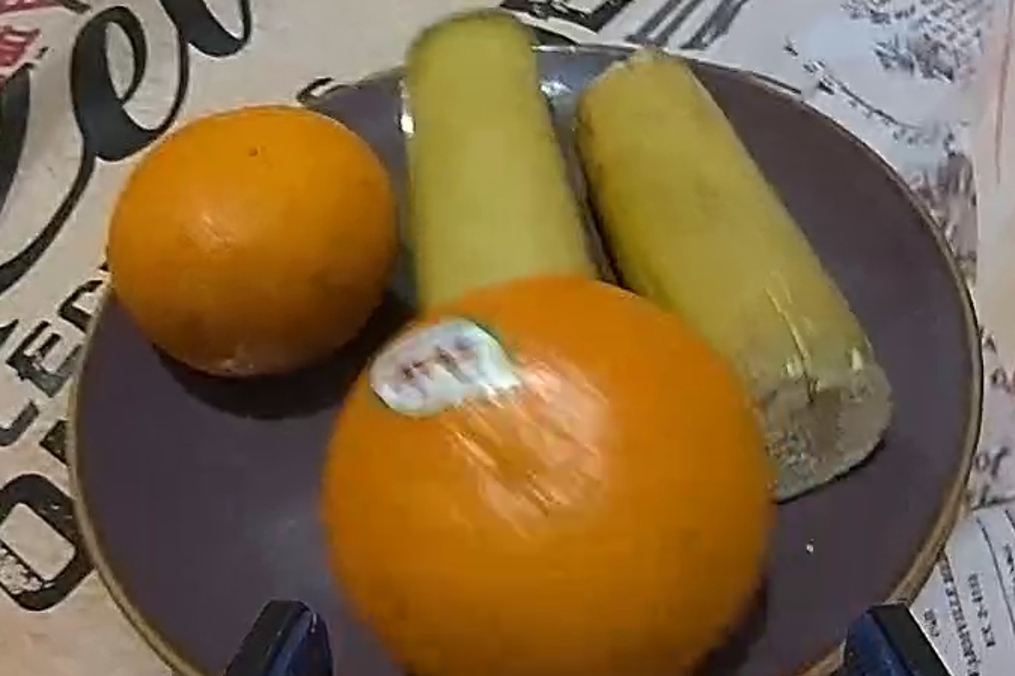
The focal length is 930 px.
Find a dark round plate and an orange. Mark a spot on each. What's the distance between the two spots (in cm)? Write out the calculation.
Dark round plate: at (195, 473), depth ≈ 18.0 cm
Orange: at (545, 473), depth ≈ 11.9 cm
Offset in the image plane ≈ 7.5 cm
Depth offset = 18.0 - 11.9 = 6.1 cm
Total distance = sqrt(offset in the image plane^2 + depth offset^2) = sqrt(7.5^2 + 6.1^2) = 9.7 cm
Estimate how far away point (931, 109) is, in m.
0.244
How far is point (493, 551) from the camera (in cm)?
11.9
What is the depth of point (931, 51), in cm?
26.0
